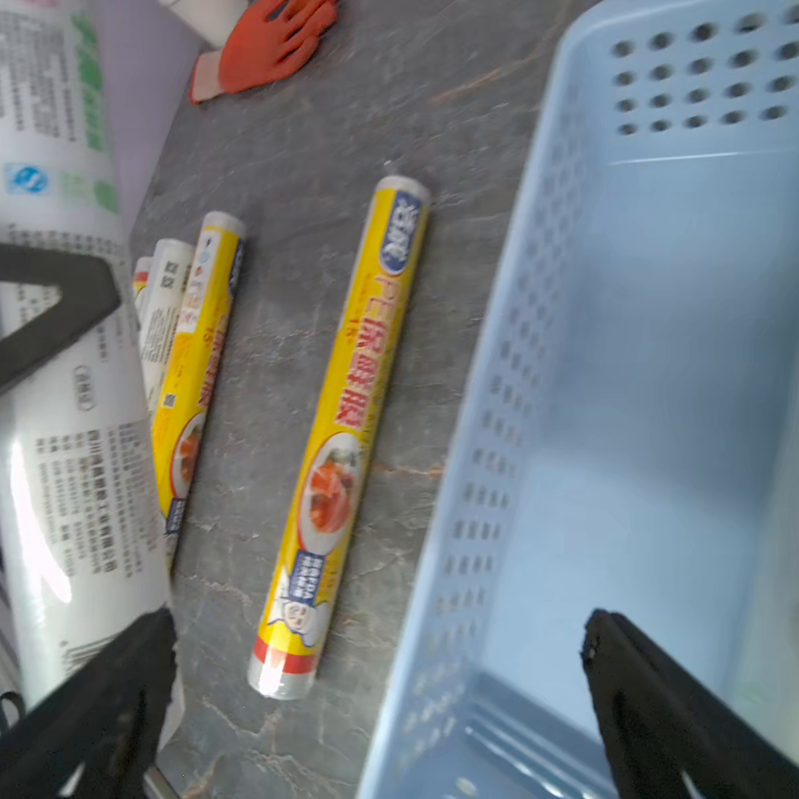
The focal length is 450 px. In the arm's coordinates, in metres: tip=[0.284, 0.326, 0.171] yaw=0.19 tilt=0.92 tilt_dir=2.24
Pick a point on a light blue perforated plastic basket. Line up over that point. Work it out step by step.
Light blue perforated plastic basket: pixel (618, 437)
Spot straight below the gripper: (540, 593)
Error right in the image ≈ 0.045 m
Error up in the image ≈ 0.069 m
Image right, in the arm's axes = (cos(yaw), sin(yaw)) = (cos(0.19), sin(0.19)) = (0.982, 0.189)
Image up, in the arm's axes = (-sin(yaw), cos(yaw)) = (-0.189, 0.982)
Move = error right * image right + error up * image up = 0.045 * (0.982, 0.189) + 0.069 * (-0.189, 0.982) = (0.031, 0.076) m
Goal = tip + move = (0.284, 0.326) + (0.031, 0.076) = (0.315, 0.402) m
Distance to move = sqrt(0.031^2 + 0.076^2) = 0.082 m
Lined up before the move (within 0.02 m)? 0.082 >= 0.02, so no
